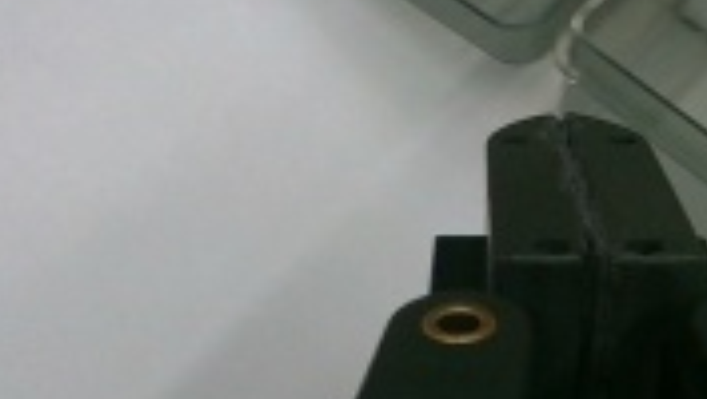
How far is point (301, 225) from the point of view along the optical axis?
18.8 centimetres

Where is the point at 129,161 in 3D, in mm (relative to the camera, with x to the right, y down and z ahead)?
(-47, -8, 198)

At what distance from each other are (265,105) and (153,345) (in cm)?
5.8

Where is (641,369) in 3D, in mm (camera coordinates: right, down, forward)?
(28, 17, 82)

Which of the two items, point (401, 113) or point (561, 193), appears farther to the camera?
point (401, 113)

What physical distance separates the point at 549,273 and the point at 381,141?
115 mm

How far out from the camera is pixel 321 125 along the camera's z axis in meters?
0.198

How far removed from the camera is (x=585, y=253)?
0.083 meters

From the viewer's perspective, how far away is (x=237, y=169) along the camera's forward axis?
0.639ft

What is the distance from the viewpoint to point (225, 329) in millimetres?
180

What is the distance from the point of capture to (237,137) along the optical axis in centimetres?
19.8

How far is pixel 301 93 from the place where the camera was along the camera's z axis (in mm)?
202

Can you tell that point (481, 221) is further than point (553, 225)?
Yes

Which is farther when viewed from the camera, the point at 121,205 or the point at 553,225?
the point at 121,205

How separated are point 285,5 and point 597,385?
5.86 inches

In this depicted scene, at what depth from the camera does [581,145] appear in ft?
0.354

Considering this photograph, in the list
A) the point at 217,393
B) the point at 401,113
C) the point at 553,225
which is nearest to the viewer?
the point at 553,225

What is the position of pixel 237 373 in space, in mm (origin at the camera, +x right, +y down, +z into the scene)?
(-22, 34, 176)

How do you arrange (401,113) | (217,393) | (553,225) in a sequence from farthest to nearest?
(401,113) → (217,393) → (553,225)

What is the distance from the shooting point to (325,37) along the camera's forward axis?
0.682 feet

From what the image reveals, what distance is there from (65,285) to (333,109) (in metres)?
0.066

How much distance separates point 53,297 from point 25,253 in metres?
0.012

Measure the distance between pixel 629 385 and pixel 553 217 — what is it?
0.019m
